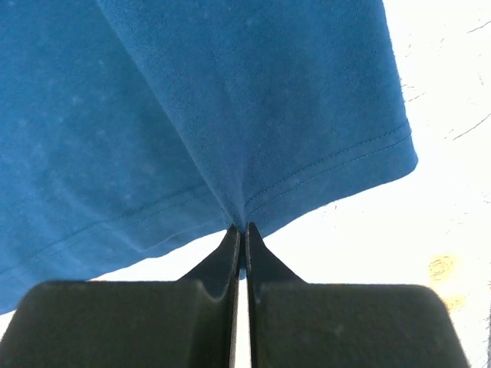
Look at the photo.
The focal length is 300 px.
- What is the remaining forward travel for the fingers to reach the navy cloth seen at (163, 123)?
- 4.0 cm
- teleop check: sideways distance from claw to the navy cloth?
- 4.0 cm left
